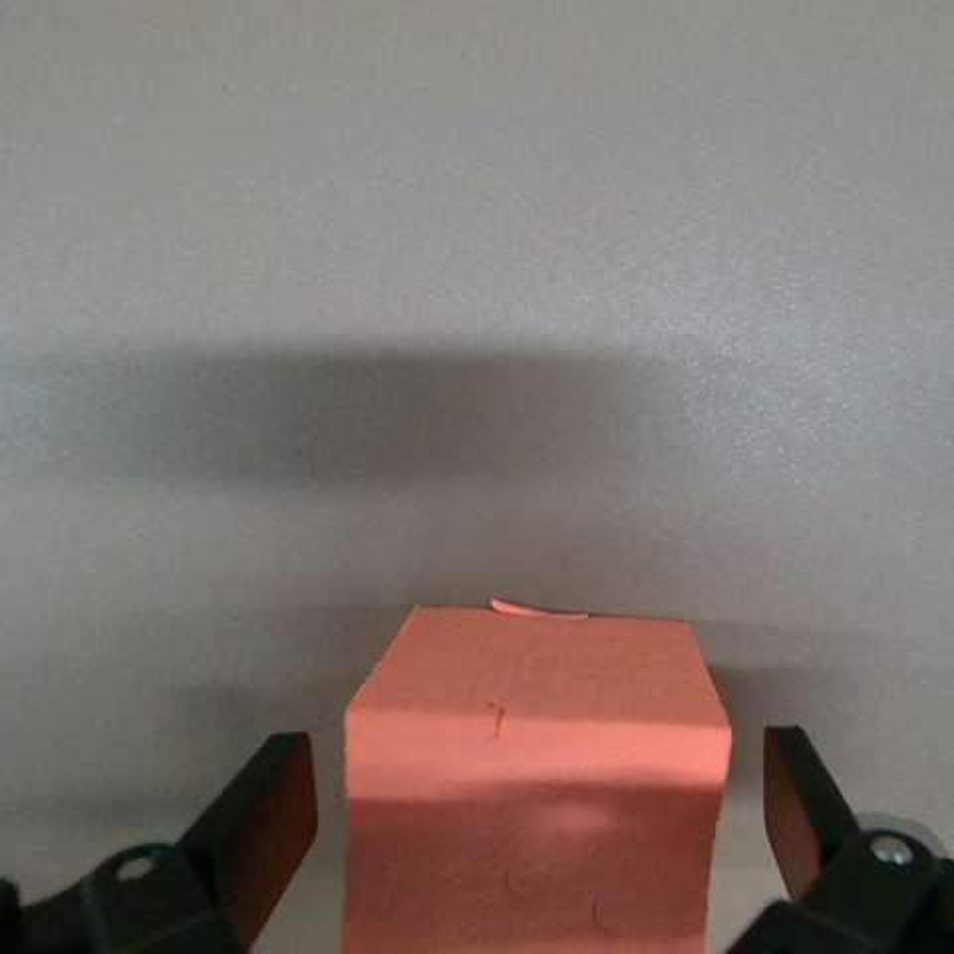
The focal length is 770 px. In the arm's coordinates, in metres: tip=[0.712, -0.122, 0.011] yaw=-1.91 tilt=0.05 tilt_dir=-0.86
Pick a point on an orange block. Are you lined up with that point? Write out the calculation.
Orange block: pixel (533, 786)
Spot straight below the gripper: (542, 760)
Gap right in the image ~ 0.000 m
Gap up in the image ~ 0.014 m (as if seen from straight overhead; perspective puts the point's pixel below the landing spot)
Image right, in the arm's axes = (cos(yaw), sin(yaw)) = (cos(-1.91), sin(-1.91)) = (-0.333, -0.943)
Image up, in the arm's axes = (-sin(yaw), cos(yaw)) = (0.943, -0.333)
Move = gap right * image right + gap up * image up = 0.000 * (-0.333, -0.943) + 0.014 * (0.943, -0.333) = (0.013, -0.005) m
Goal = tip + move = (0.712, -0.122) + (0.013, -0.005) = (0.725, -0.127) m
Length of the move = sqrt(0.013**2 + (-0.005)**2) = 0.014 m
Lined up (within 0.02 m)? 0.014 < 0.02, so yes
